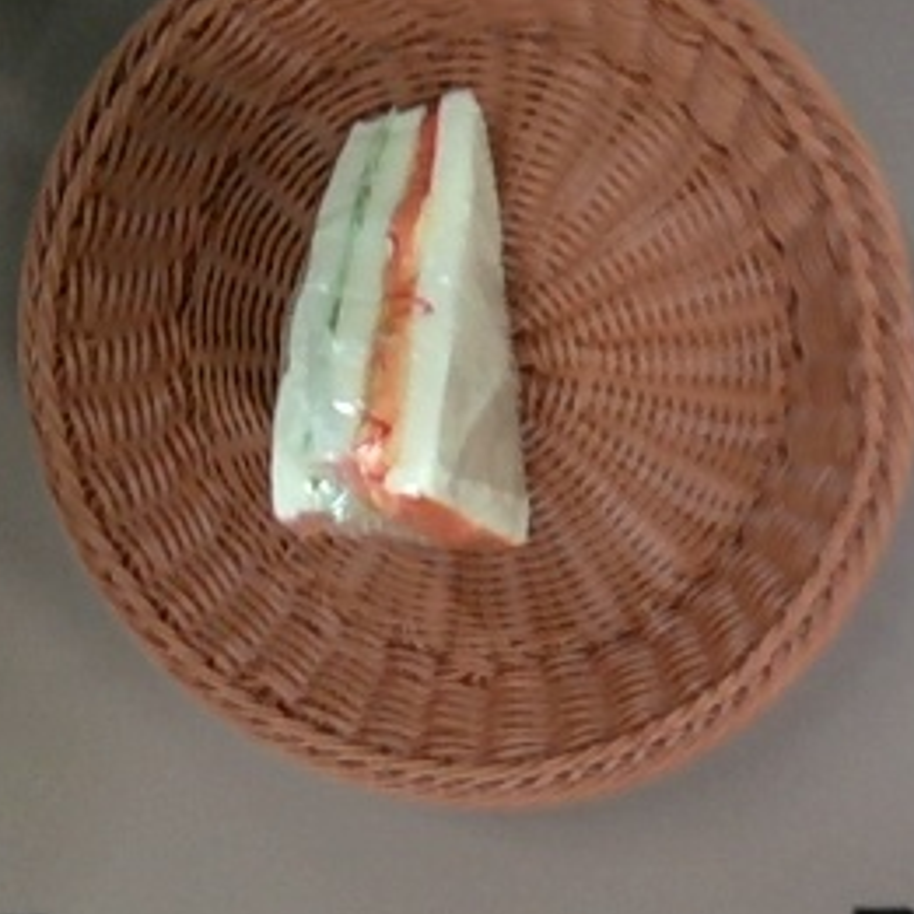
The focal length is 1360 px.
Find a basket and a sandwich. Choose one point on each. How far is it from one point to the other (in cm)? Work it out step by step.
Basket: pixel (712, 316), depth ≈ 45.1 cm
Sandwich: pixel (393, 411), depth ≈ 36.9 cm
Offset across the image ≈ 9.8 cm
Depth offset = 45.1 − 36.9 = 8.2 cm
Distance = √(offset across the image² + depth offset²) = √(9.8² + 8.2²) = 12.8 cm
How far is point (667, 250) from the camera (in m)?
0.448
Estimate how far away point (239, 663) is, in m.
0.472
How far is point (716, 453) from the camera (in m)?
0.462
